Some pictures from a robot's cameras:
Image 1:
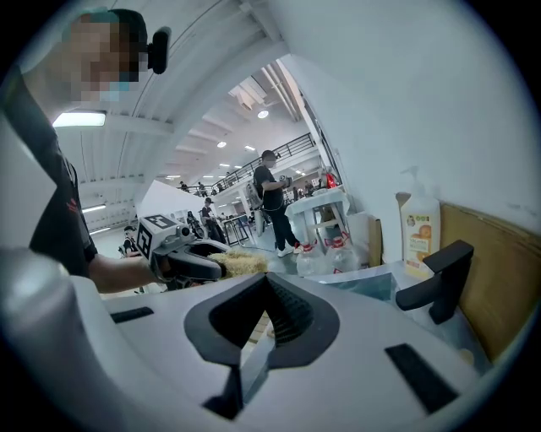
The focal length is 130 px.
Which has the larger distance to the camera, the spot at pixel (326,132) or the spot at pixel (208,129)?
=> I'd go with the spot at pixel (208,129).
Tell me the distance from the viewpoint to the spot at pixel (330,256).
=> Roughly 0.9 m from the viewpoint.
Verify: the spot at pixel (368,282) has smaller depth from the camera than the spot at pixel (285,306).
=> no
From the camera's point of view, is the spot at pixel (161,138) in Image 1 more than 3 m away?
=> no
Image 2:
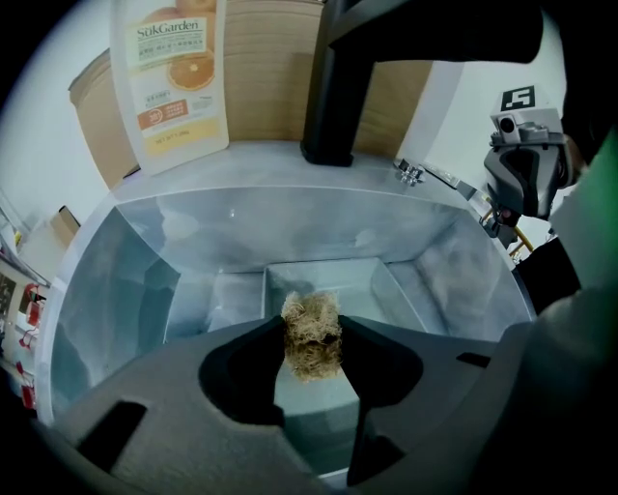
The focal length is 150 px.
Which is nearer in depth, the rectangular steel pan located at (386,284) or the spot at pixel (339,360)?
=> The spot at pixel (339,360) is nearer.
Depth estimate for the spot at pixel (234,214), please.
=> About 0.1 m from the camera.
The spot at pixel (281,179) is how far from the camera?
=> Looks like 0.1 m.
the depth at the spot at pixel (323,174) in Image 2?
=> Somewhere near 0.1 m.
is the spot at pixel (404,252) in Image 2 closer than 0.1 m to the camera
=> no
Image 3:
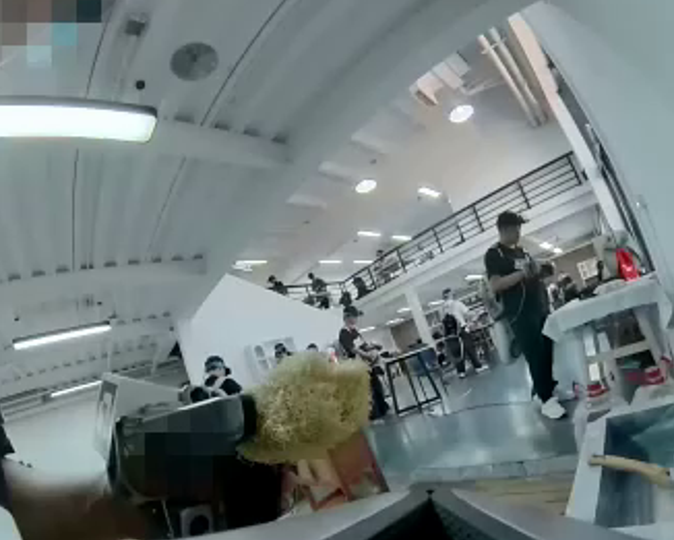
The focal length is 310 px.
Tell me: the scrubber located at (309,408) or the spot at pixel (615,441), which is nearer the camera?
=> The scrubber located at (309,408) is nearer.
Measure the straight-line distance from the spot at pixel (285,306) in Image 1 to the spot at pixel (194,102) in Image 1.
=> Straight line: 2.2 m.
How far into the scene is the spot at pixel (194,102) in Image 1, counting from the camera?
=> It's 1.3 m away.
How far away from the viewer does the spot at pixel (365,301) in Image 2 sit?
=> It's about 0.2 m away.
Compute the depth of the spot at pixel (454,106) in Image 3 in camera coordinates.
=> 5.7 m from the camera.
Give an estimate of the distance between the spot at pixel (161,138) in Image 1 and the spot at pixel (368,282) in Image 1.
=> 3.1 m
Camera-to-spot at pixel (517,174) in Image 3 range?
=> Depth: 5.7 m.
